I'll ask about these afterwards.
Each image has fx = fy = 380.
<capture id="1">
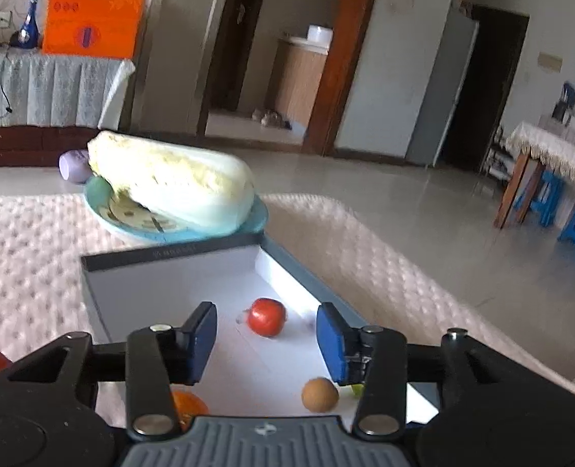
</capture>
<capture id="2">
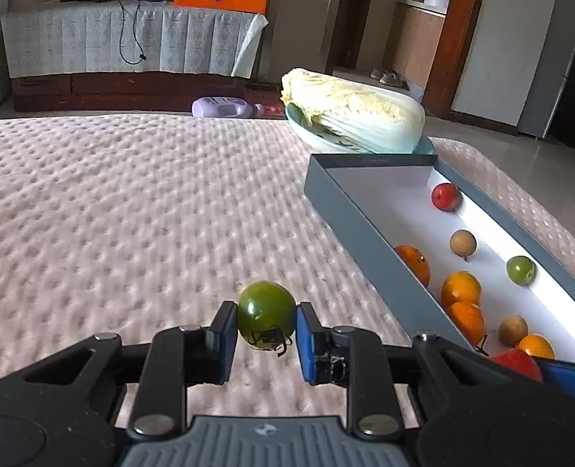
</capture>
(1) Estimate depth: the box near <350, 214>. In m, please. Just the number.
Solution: 0.31
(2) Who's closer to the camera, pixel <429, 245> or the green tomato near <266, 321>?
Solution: green tomato near <266, 321>
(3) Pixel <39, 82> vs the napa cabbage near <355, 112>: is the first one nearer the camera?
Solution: no
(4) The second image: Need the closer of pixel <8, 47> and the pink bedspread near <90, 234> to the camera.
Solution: pink bedspread near <90, 234>
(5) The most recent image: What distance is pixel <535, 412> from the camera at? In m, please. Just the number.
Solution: 0.06
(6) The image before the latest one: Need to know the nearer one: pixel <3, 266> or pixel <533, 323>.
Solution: pixel <3, 266>
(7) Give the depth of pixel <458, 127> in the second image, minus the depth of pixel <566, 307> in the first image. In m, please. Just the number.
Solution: 0.86
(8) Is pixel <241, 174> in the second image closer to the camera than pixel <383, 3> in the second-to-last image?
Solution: yes
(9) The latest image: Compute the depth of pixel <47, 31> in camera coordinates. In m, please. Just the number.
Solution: 1.27
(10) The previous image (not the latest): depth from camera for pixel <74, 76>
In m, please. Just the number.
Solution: 1.30
